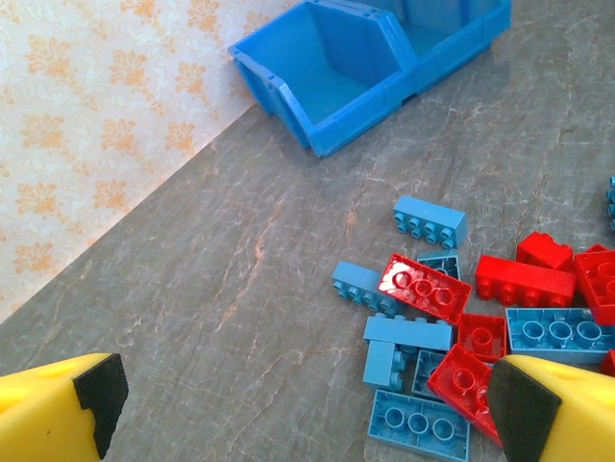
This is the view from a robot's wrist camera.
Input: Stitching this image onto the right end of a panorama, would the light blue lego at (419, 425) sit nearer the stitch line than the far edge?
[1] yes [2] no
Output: 2
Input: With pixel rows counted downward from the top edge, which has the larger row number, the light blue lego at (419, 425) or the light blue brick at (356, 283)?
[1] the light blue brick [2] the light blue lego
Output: 2
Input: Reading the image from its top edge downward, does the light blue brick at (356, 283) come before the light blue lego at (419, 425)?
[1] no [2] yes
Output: 2
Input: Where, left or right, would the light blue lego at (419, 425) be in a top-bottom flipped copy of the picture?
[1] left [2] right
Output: 2
